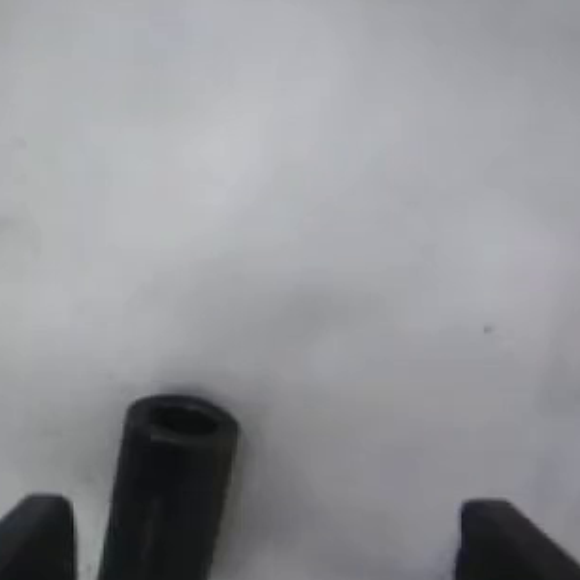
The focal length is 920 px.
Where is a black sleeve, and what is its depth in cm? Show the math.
Pixel: (164, 511)
Endpoints: (109, 505), (220, 524)
Apparent size = √((220 − 109)² + (524 − 505)²) = 113 px
Physical size ≈ 1.8 cm
Distance from the camera = focal length × physical size / apparent size = 920 × 1.8 / 113 = 14.7 cm
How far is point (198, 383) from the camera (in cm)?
15.3
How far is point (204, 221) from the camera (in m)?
0.15
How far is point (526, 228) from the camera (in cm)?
14.4
